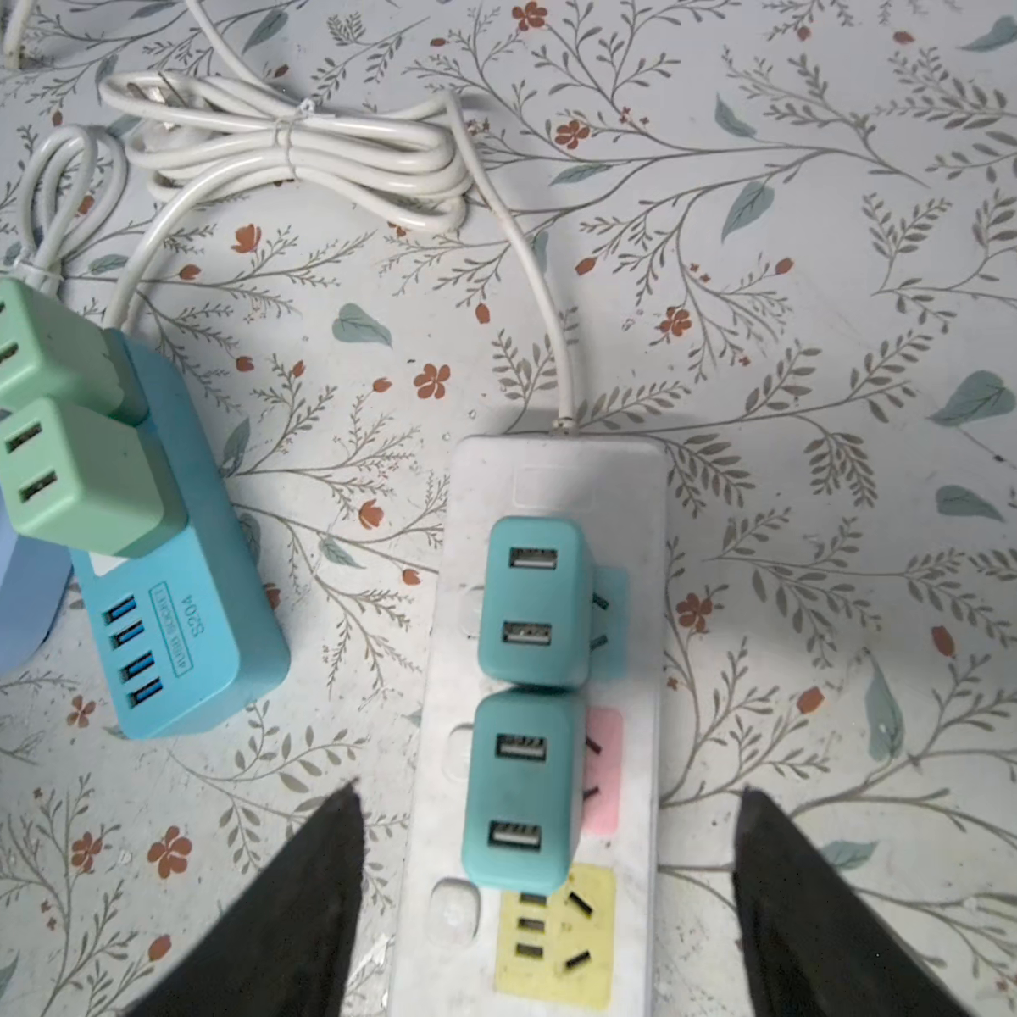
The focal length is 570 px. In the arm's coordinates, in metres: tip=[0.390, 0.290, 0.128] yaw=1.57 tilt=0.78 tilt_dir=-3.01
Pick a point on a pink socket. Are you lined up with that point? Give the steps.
Pink socket: pixel (602, 765)
Where the gripper would land if lowered straight down: (567, 779)
Offset right in the picture ≈ 0.006 m
Offset up in the picture ≈ -0.002 m
Picture right, in the arm's axes = (cos(yaw), sin(yaw)) = (cos(1.57), sin(1.57)) = (0.001, 1.000)
Picture up, in the arm's axes = (-sin(yaw), cos(yaw)) = (-1.000, 0.001)
Move = offset right × picture right + offset up × picture up = 0.006 × (0.001, 1.000) + (-0.002) × (-1.000, 0.001) = (0.002, 0.006) m
New position = tip + move = (0.390, 0.290) + (0.002, 0.006) = (0.392, 0.296) m
Length of the move = √(0.002² + 0.006²) = 0.006 m
Lined up (within 0.02 m)? 0.006 < 0.02, so yes
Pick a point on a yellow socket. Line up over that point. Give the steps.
Yellow socket: pixel (558, 933)
Where the gripper would land if lowered straight down: (567, 779)
Offset right in the picture ≈ -0.008 m
Offset up in the picture ≈ -0.045 m
Picture right, in the arm's axes = (cos(yaw), sin(yaw)) = (cos(1.57), sin(1.57)) = (0.001, 1.000)
Picture up, in the arm's axes = (-sin(yaw), cos(yaw)) = (-1.000, 0.001)
Move = offset right × picture right + offset up × picture up = -0.008 × (0.001, 1.000) + (-0.045) × (-1.000, 0.001) = (0.045, -0.008) m
New position = tip + move = (0.390, 0.290) + (0.045, -0.008) = (0.435, 0.282) m
Length of the move = √(0.045² + (-0.008)²) = 0.046 m
Lined up already (within 0.02 m)? 0.046 ≥ 0.02, so no
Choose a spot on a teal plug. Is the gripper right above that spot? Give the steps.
Teal plug: pixel (535, 598)
Where the gripper would land if lowered straight down: (567, 779)
Offset right in the picture ≈ -0.008 m
Offset up in the picture ≈ 0.040 m
Picture right, in the arm's axes = (cos(yaw), sin(yaw)) = (cos(1.57), sin(1.57)) = (0.001, 1.000)
Picture up, in the arm's axes = (-sin(yaw), cos(yaw)) = (-1.000, 0.001)
Move = offset right × picture right + offset up × picture up = -0.008 × (0.001, 1.000) + 0.040 × (-1.000, 0.001) = (-0.040, -0.008) m
New position = tip + move = (0.390, 0.290) + (-0.040, -0.008) = (0.350, 0.282) m
Length of the move = √((-0.040)² + (-0.008)²) = 0.041 m
Lined up (within 0.02 m)? 0.041 ≥ 0.02, so no
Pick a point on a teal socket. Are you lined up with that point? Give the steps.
Teal socket: pixel (615, 617)
Where the gripper would land if lowered straight down: (567, 779)
Offset right in the picture ≈ 0.012 m
Offset up in the picture ≈ 0.040 m
Picture right, in the arm's axes = (cos(yaw), sin(yaw)) = (cos(1.57), sin(1.57)) = (0.001, 1.000)
Picture up, in the arm's axes = (-sin(yaw), cos(yaw)) = (-1.000, 0.001)
Move = offset right × picture right + offset up × picture up = 0.012 × (0.001, 1.000) + 0.040 × (-1.000, 0.001) = (-0.040, 0.012) m
New position = tip + move = (0.390, 0.290) + (-0.040, 0.012) = (0.350, 0.302) m
Length of the move = √((-0.040)² + 0.012²) = 0.042 m
Lined up (within 0.02 m)? 0.042 ≥ 0.02, so no
